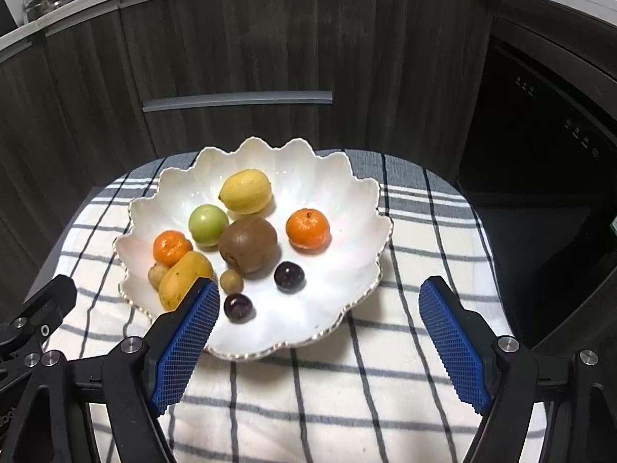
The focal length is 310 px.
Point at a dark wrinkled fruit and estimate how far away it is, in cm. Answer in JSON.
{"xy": [290, 276], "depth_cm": 29.8}
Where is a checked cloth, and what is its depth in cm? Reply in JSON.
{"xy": [357, 418], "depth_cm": 21.3}
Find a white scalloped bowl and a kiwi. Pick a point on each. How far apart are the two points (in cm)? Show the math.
White scalloped bowl: pixel (343, 273), depth ≈ 30.9 cm
Kiwi: pixel (247, 244), depth ≈ 29.7 cm
Gap in the image plane ≈ 9.9 cm
Depth gap = 30.9 − 29.7 = 1.2 cm
Straight-line distance = √(gap in the image plane² + depth gap²) = √(9.9² + 1.2²) = 10.0 cm
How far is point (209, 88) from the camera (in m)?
0.807
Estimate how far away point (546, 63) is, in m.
0.425
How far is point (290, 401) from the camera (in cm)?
22.6
